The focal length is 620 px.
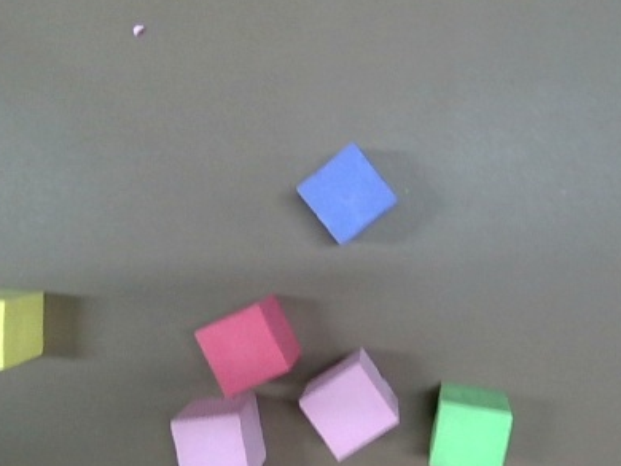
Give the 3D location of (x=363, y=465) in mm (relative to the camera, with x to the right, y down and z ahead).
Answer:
(49, 216, 557)

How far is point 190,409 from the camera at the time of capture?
548mm

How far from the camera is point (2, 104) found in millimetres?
594

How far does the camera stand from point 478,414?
484 mm

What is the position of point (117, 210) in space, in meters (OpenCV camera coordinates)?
(-0.171, -0.019, 0.583)

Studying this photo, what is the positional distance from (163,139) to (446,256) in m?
0.27

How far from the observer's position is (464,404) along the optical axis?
1.612 ft

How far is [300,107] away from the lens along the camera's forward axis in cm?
55.2

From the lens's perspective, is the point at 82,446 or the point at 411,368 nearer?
the point at 411,368

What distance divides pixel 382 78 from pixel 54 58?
28.9cm

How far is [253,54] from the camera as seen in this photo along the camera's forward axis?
55.6 centimetres

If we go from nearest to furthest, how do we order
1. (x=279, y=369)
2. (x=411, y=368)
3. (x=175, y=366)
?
(x=279, y=369) < (x=411, y=368) < (x=175, y=366)

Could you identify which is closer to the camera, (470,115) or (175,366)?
(470,115)

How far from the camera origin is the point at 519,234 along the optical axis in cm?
52.6

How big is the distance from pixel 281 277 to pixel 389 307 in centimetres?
10.1

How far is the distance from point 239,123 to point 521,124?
0.804 feet

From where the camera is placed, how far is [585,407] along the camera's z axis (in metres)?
0.52

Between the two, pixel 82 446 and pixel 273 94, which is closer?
pixel 273 94

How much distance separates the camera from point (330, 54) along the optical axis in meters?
0.55

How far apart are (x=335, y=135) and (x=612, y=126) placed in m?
0.24

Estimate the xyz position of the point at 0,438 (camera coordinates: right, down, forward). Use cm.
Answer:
(-29.3, 19.7, 61.0)

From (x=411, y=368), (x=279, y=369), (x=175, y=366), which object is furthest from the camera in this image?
(x=175, y=366)

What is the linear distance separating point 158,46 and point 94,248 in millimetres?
188
